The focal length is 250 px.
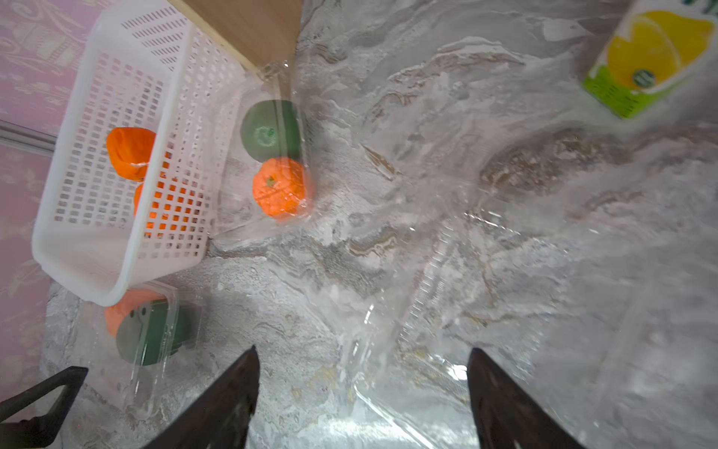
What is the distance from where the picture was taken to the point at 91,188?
397 mm

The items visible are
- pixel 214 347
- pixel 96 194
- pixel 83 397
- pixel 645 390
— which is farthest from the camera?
pixel 83 397

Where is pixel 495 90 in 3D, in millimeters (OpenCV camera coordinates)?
(126, -112, 233)

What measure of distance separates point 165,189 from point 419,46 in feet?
1.034

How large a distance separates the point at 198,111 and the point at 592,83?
384 mm

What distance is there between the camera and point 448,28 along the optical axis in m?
0.261

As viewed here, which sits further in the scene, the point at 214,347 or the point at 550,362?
the point at 214,347

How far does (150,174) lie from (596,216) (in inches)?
15.75

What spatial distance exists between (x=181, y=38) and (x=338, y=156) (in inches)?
11.83

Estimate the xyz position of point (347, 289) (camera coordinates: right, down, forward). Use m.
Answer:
(-0.011, 0.068, 0.265)

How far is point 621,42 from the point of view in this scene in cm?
15.5

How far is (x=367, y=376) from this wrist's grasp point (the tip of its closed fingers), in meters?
0.174

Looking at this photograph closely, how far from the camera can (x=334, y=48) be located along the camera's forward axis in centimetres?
31.9

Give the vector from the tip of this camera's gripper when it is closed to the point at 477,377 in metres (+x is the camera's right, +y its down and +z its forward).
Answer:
(0.042, 0.002, -0.004)

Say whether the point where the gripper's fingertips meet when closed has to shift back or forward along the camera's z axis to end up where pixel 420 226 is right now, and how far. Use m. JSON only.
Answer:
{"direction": "forward", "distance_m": 0.148}

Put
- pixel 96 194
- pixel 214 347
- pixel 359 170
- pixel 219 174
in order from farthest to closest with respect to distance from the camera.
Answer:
pixel 96 194
pixel 219 174
pixel 214 347
pixel 359 170

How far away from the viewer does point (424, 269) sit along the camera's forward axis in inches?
9.30

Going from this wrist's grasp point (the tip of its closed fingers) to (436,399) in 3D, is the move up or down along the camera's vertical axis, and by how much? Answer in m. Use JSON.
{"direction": "down", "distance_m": 0.093}

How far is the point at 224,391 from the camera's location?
0.076 metres

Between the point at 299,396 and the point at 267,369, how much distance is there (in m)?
0.050

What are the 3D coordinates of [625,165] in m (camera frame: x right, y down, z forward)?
(0.199, -0.038, 0.188)

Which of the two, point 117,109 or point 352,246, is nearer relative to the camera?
point 352,246

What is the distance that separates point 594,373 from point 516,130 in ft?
0.599

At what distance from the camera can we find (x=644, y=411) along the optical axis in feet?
0.545

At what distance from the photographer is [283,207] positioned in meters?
0.263

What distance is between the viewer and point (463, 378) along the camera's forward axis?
0.211 m

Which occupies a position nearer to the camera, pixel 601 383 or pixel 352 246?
pixel 601 383
